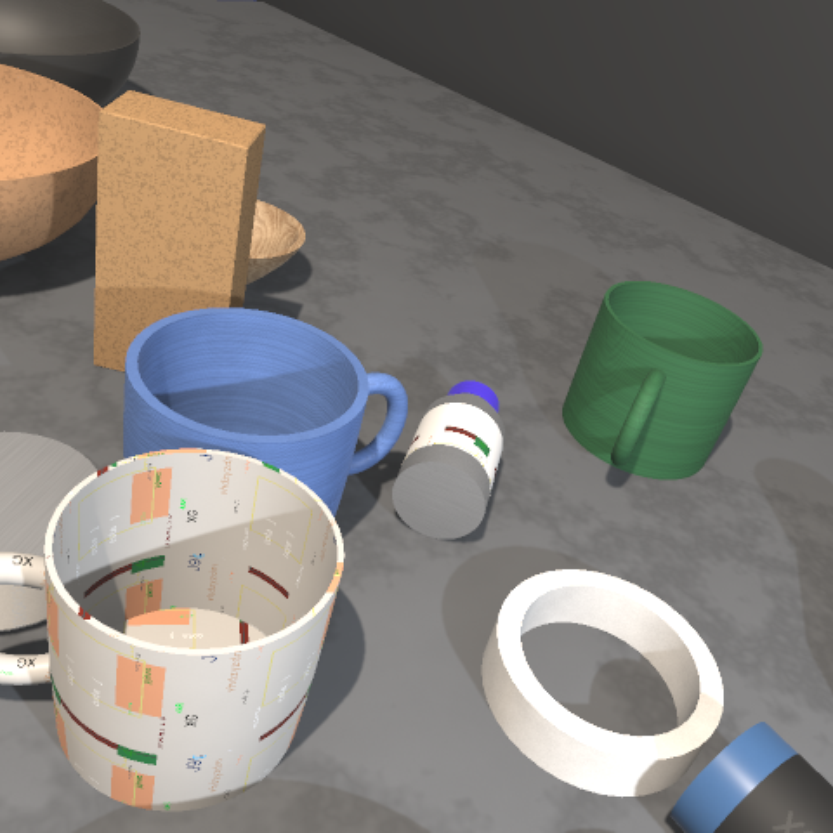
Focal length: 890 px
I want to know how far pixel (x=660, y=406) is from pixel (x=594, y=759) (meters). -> 0.219 m
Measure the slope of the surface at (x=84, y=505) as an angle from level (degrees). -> 90 degrees
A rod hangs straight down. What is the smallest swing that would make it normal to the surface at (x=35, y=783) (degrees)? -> 0 degrees
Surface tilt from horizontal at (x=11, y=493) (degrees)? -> 0 degrees
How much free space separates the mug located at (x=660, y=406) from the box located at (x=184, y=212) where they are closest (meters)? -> 0.199 m
